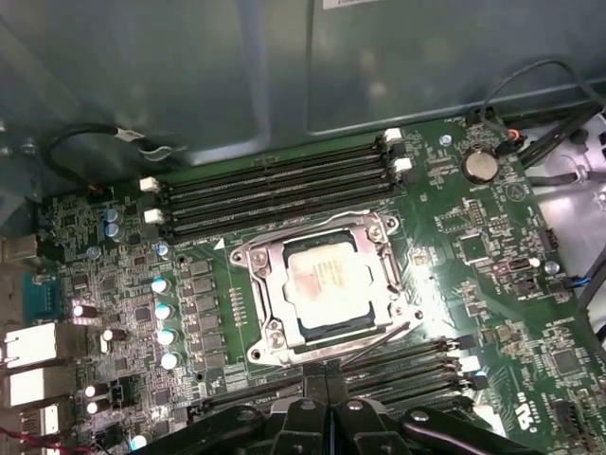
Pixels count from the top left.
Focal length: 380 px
How far away does the thin shiny metal cpu cover at pixel column 254, row 270 sit from the point where this was shot? Use millimetres. Number only.
=> 213
the camera and pixel column 597, row 153 more than 400 mm apart?
=> No.
At what distance from the camera does pixel column 204, row 218 appear? Use millimetres. Number only.
=> 224
Need depth of pixel column 318, row 160 from the camera. Use millimetres. Number only.
=> 234
Estimate the distance that separates the thin shiny metal cpu cover at pixel column 254, row 270 and pixel column 414, row 346. Use millimetres. Number only.
=> 99
Let me know whether pixel column 42, row 244 is farther from the camera than 150 mm.
=> Yes.
need distance pixel column 318, row 160 to pixel column 193, row 270
Use millimetres. Number only.
=> 100
